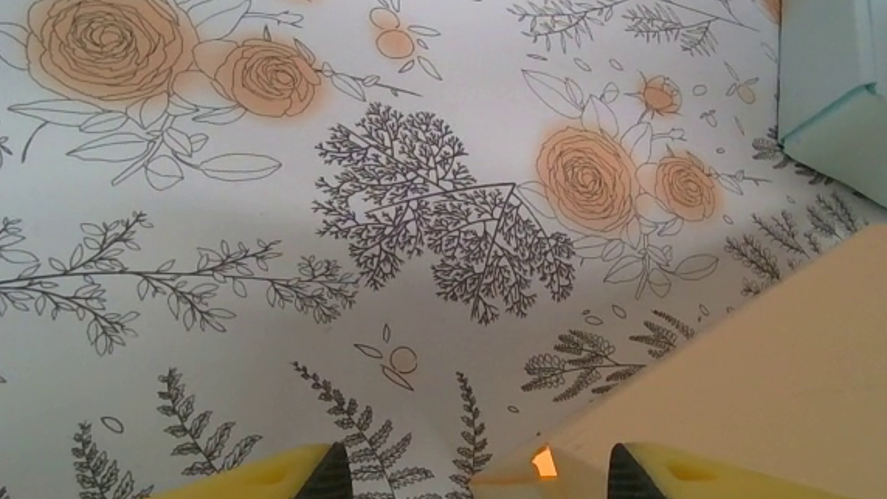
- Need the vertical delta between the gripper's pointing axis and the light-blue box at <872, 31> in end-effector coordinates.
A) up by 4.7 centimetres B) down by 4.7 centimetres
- A) up by 4.7 centimetres
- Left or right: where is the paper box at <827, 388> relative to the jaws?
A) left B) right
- B) right
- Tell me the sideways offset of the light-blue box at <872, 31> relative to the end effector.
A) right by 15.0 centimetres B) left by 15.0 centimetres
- A) right by 15.0 centimetres
